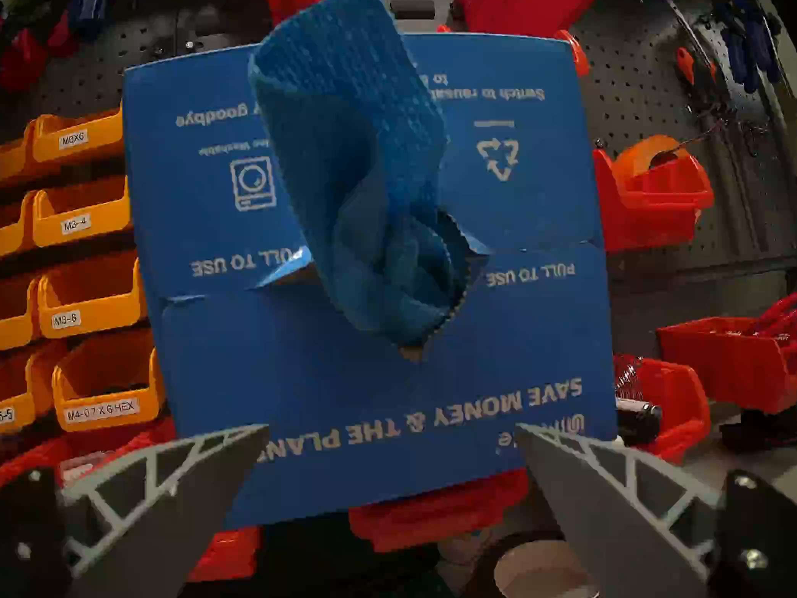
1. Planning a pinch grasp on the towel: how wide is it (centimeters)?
4.5 centimeters
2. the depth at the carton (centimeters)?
13.9 centimeters
